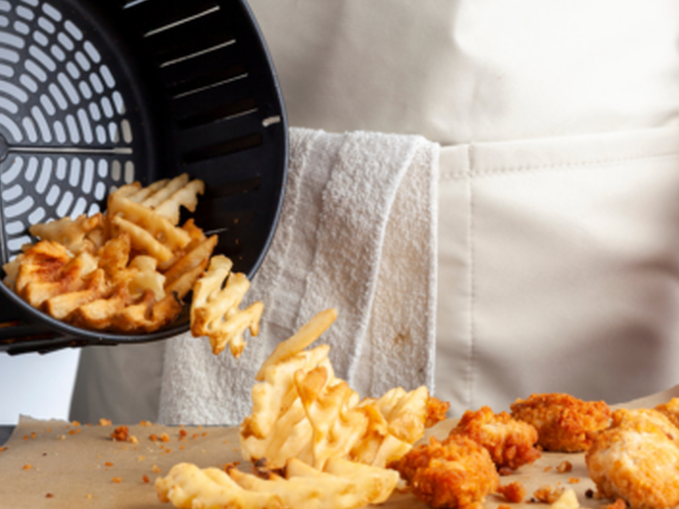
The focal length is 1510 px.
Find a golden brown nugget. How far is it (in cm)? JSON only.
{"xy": [562, 421], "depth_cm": 74.1}
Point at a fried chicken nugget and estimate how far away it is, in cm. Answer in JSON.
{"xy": [449, 473], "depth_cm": 63.2}
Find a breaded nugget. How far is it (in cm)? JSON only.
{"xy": [641, 463], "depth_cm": 63.7}
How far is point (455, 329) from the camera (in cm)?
88.8
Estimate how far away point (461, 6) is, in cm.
87.8
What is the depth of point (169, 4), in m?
0.816
